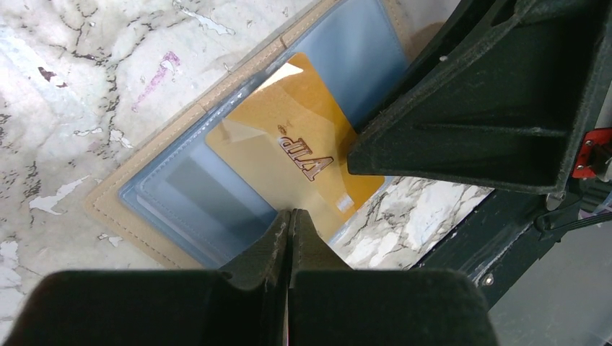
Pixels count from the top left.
1. If the card holder at pixel [198, 215] must end up exactly halfway across the photo, which way does it travel, left or right?
right
2. If air were blown at the card holder at pixel [198, 215] from the photo's middle outward, which way would the card holder at pixel [198, 215] be pushed, left or right?
left
